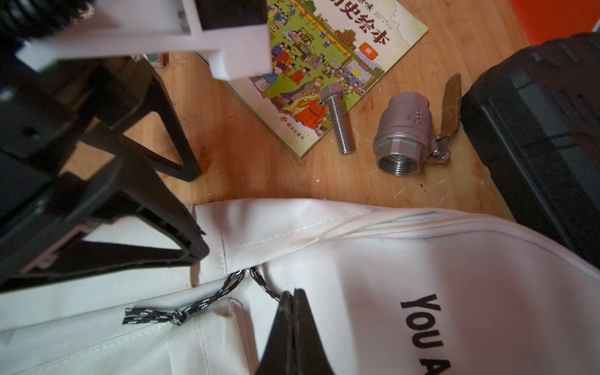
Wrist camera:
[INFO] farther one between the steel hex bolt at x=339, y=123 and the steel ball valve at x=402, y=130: The steel hex bolt
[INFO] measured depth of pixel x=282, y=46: 23.4 centimeters
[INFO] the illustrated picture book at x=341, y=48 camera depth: 24.3 centimeters
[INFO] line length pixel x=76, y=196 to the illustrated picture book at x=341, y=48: 26.0 centimeters
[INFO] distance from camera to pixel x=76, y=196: 7.2 centimeters
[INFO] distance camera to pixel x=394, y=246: 15.4 centimeters
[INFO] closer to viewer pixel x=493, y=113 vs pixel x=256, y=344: Pixel x=256, y=344
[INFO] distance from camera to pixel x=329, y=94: 20.6 centimeters
